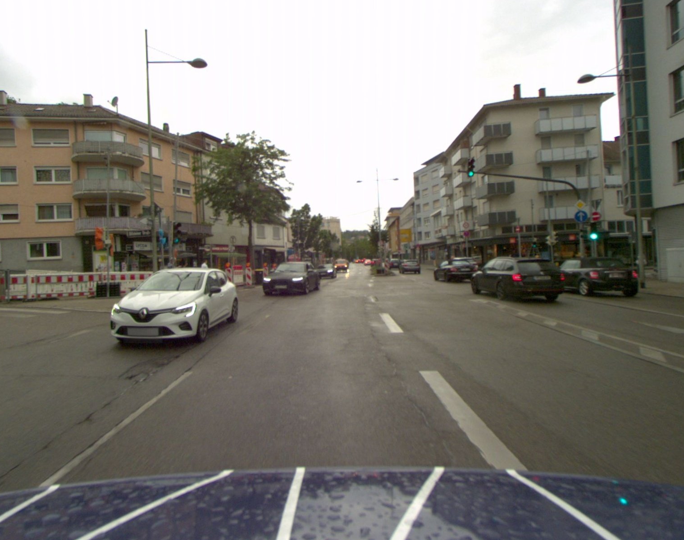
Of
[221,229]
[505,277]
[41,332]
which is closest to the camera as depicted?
[41,332]

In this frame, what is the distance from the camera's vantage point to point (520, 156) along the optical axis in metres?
41.6

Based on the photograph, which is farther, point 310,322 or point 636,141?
point 636,141

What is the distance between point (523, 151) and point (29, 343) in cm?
4324

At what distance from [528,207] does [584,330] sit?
35909mm

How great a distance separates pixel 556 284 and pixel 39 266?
31988 mm

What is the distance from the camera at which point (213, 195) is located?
111ft

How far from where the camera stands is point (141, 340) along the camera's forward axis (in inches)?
271

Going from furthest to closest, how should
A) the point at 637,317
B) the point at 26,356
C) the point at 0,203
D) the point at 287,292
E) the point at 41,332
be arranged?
the point at 0,203, the point at 287,292, the point at 637,317, the point at 41,332, the point at 26,356

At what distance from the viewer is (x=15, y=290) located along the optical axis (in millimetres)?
17618

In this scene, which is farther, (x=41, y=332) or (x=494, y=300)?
(x=494, y=300)

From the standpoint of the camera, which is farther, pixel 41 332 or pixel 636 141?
pixel 636 141

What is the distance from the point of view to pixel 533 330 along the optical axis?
9072mm

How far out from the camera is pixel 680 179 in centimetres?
1953

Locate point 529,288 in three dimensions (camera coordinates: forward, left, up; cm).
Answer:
(1293, -548, -55)

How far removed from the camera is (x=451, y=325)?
9.79 meters

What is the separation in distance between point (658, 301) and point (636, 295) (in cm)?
109

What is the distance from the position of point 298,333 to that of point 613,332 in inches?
256

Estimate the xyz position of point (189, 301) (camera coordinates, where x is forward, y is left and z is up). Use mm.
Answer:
(7658, 3000, -617)

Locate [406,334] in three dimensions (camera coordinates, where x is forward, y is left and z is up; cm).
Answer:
(890, -129, -135)

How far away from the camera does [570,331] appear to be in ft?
29.8

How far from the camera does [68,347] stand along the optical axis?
7.76m

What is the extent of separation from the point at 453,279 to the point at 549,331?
50.3ft
